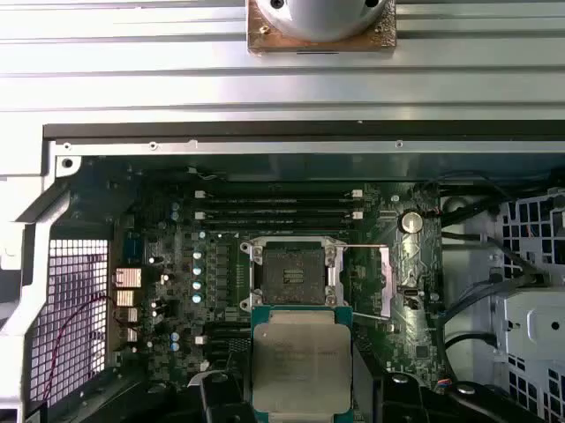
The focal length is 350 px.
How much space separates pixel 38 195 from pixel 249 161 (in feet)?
0.46

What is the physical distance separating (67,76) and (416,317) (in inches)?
17.27

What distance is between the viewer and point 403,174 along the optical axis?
1.021ft

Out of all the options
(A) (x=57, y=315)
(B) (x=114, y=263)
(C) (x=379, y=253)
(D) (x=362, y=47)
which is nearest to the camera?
(A) (x=57, y=315)

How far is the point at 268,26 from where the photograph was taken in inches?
14.37

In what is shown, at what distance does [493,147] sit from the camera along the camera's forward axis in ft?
0.63

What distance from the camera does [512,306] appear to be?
251mm

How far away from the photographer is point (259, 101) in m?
0.37

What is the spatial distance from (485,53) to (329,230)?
25.4 cm

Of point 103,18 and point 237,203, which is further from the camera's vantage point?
point 103,18

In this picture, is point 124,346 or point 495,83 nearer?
point 124,346

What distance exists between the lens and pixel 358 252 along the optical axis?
0.34 m

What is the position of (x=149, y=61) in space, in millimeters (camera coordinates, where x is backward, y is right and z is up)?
(-374, -141, 166)

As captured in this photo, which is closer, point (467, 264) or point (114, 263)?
point (114, 263)

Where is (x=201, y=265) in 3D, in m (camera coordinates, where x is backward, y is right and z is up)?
(-0.337, -0.076, -0.049)

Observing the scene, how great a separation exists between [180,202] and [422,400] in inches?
11.24

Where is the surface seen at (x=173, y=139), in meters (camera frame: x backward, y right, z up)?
(-0.195, -0.060, 0.042)

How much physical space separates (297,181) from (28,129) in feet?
0.71

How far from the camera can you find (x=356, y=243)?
337 millimetres

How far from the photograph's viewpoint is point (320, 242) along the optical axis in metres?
0.34

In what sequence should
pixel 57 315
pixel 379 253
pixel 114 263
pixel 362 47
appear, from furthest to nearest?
pixel 362 47
pixel 379 253
pixel 114 263
pixel 57 315

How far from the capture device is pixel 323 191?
33.9 centimetres

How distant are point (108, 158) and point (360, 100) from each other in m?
0.25
